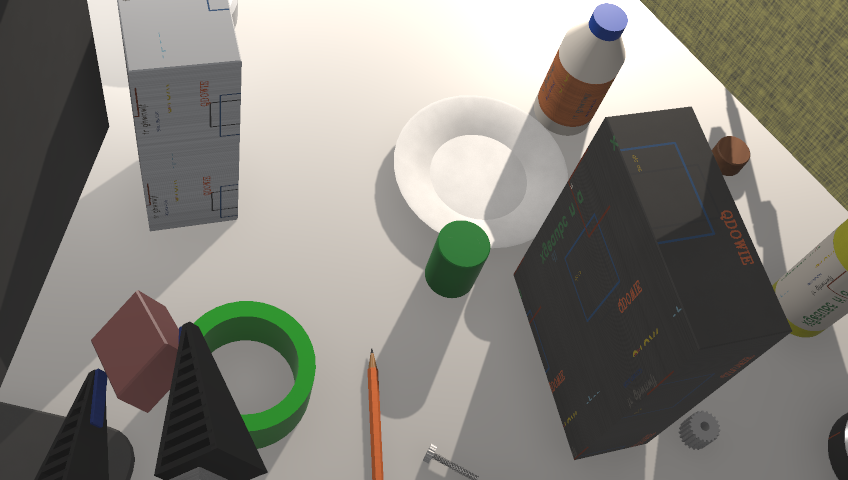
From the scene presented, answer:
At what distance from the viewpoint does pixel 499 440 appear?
781 millimetres

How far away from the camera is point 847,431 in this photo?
0.802 meters

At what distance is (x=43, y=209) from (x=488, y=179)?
1.304ft

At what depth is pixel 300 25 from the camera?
3.078ft

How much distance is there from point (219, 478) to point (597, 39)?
56.1 centimetres

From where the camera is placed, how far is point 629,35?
1.007 meters

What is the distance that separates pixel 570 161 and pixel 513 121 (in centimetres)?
6.5

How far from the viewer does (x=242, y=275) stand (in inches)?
31.80

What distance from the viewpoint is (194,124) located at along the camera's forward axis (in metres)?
0.694

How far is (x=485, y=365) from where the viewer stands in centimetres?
80.9

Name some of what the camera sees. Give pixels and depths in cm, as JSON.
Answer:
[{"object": "box", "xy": [184, 107], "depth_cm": 67.3}, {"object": "block", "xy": [139, 351], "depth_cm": 44.3}]

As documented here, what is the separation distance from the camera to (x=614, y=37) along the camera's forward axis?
32.64 inches

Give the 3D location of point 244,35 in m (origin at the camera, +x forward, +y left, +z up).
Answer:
(0.921, 0.167, 0.190)

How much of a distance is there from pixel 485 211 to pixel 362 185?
11.0 centimetres

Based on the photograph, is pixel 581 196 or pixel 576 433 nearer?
pixel 581 196

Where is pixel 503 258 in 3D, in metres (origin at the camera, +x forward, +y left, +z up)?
(0.859, -0.069, -0.016)

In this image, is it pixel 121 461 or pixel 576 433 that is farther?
pixel 576 433

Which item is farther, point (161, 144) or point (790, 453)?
point (790, 453)
